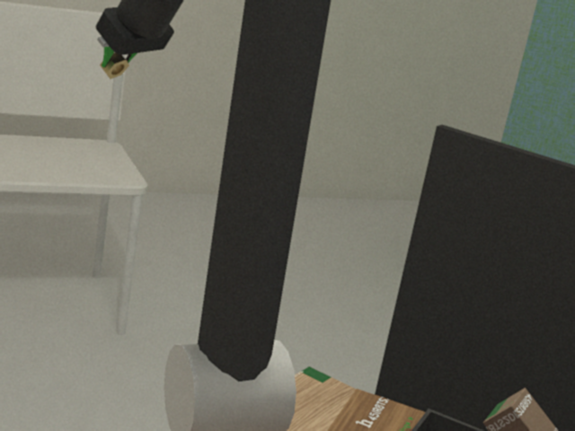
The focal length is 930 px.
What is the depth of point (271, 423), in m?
0.82
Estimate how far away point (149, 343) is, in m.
2.67
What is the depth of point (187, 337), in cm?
274.7
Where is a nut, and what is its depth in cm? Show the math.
Position in the image: (115, 65)
Opposite edges: (105, 73), (124, 58)
Size in the image = sqrt((124 - 105)**2 + (73 - 58)**2) = 24 px
Actual size ~ 3.2 cm
Distance from the camera = focal length * actual size / size in the image = 930 * 3.2 / 24 = 124.0 cm
